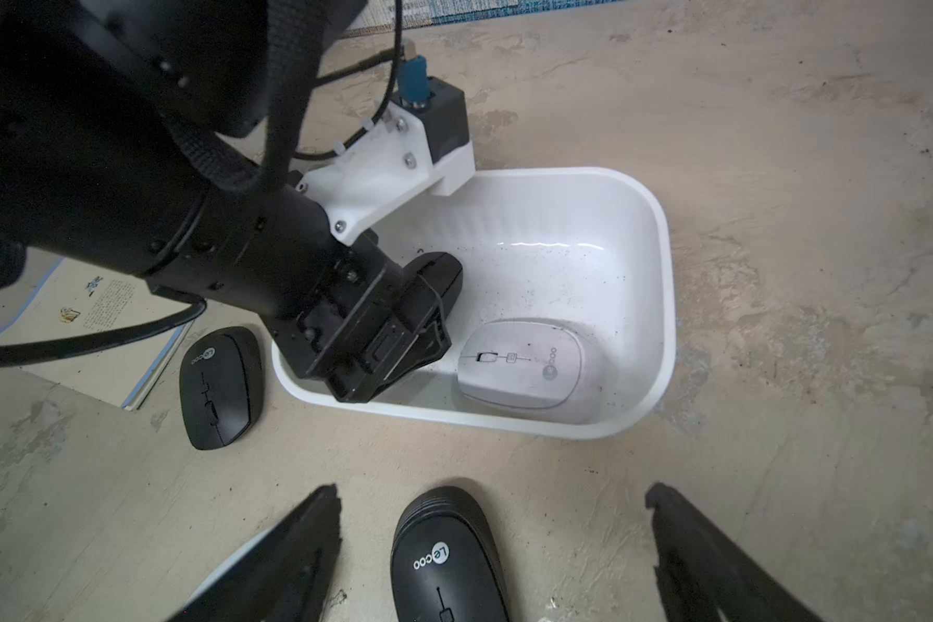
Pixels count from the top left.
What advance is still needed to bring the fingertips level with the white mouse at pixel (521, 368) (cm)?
About 12 cm, forward only.
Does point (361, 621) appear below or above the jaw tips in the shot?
Point (361, 621) appears below the jaw tips in the shot.
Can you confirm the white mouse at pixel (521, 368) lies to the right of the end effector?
yep
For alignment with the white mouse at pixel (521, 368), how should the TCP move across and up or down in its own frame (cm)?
The gripper should go 2 cm right and 4 cm down.
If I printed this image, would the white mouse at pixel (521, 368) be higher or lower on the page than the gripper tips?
In the image, the white mouse at pixel (521, 368) appears higher than the gripper tips.
